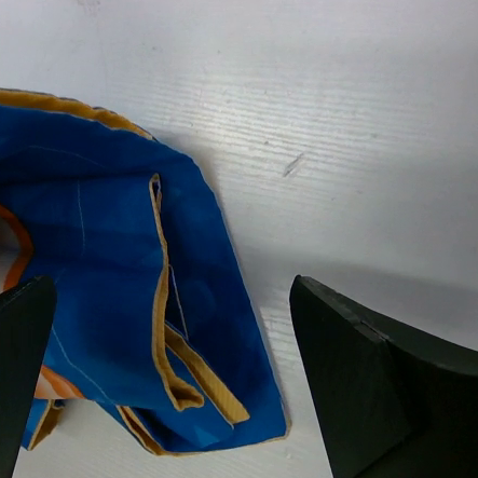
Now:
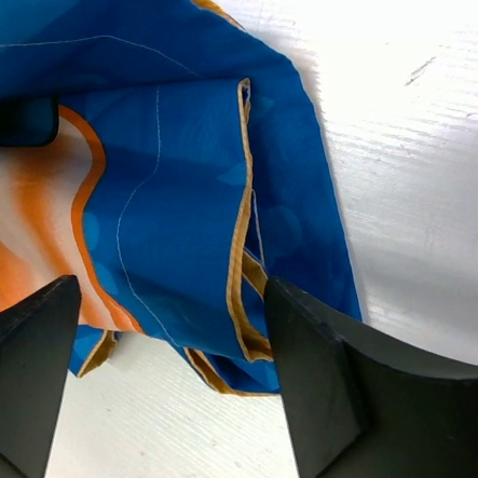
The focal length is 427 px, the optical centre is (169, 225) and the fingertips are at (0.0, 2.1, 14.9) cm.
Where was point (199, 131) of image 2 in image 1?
[119, 220]
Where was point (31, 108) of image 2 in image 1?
out of view
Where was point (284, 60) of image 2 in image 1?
[186, 159]
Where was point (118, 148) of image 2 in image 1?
[44, 235]
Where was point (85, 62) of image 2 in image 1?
[10, 163]
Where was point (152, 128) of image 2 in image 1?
[75, 216]
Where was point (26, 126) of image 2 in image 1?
out of view
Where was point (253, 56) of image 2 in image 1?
[159, 157]
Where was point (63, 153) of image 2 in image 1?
out of view
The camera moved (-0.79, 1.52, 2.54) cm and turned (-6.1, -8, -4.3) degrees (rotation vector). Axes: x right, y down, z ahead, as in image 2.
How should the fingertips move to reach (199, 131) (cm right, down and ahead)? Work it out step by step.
Same point in image 1: (119, 220)
Lens distortion: small
Without the rotation = (119, 220) rotated by (6.1, 8, 4.3) degrees = (181, 173)
Parallax in y = 173 - 131 = 42 px
Pixels from centre = 173 - 225 = -52 px
Depth = (focal length × move down - pixels from centre × move ahead) / parallax = (427 × 1.52 - (-52) × 2.54) / 42 = (649.04 - (-132.08)) / 42 = 781.12 / 42 = 18.6 cm
Right of the camera = (x - centre x) × depth / focal length = (199 - 169) × 18.6 / 427 = 1.3 cm
Down from the camera = (y - centre y) × depth / focal length = (131 - 225) × 18.6 / 427 = -4.1 cm
Offset = (right, down, depth) - fingertips = (1.3, -4.1, 18.6) - (0.0, 2.1, 14.9) = (1.3, -6.2, 3.7) cm
Between the fingers? no
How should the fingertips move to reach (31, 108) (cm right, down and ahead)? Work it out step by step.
Same point in image 1: out of view, so can't triangulate
Estimated depth ≈ 21.1 cm
Right of the camera = (x - centre x) × depth / focal length = (31 - 169) × 21.1 / 427 = -6.8 cm
Down from the camera = (y - centre y) × depth / focal length = (108 - 225) × 21.1 / 427 = -5.8 cm
Offset = (right, down, depth) - fingertips = (-6.8, -5.8, 21.1) - (0.0, 2.1, 14.9) = (-6.8, -7.9, 6.2) cm
Between the fingers? no
